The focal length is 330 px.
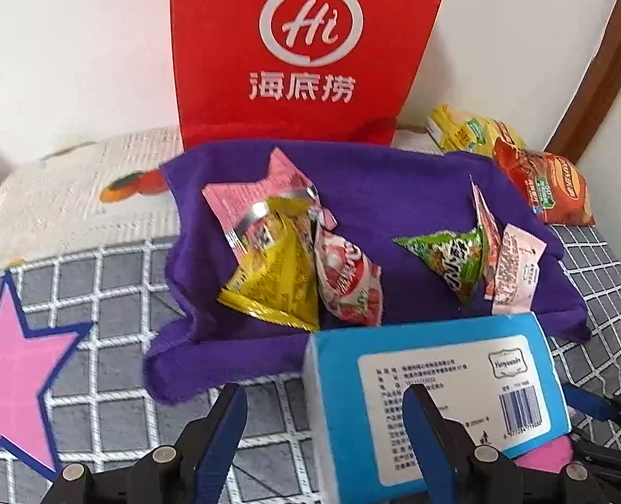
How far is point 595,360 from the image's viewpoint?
0.752 ft

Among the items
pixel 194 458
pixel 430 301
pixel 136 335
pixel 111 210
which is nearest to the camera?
pixel 194 458

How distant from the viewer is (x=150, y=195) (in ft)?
0.950

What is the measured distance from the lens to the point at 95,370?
0.177 metres

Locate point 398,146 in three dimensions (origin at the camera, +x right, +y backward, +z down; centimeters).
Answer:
(11.3, -41.0, -14.3)

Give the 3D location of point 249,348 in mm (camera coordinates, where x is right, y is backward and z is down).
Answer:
(-33, -169, 51)

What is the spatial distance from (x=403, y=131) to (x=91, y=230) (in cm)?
40.7

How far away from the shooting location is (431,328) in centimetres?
16.4

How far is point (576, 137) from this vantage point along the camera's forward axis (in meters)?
0.488

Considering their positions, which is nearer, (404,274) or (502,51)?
(404,274)

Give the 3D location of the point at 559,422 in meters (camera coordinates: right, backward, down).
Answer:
(0.151, -0.135, 0.096)

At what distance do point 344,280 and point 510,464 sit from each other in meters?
0.168

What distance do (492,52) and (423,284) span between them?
41.5cm

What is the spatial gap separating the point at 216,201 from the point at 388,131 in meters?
0.206

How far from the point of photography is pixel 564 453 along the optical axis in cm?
12.3

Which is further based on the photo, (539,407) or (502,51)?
(502,51)

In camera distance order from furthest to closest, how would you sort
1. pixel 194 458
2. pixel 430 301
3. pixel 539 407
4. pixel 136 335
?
pixel 430 301
pixel 136 335
pixel 539 407
pixel 194 458

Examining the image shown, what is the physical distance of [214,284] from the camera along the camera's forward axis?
215mm

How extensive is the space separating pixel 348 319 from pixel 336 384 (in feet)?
0.252

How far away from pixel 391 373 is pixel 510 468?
9.1cm

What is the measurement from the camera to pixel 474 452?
2.50 inches

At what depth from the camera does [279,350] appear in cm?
17.3

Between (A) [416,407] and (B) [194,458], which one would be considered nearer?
(B) [194,458]
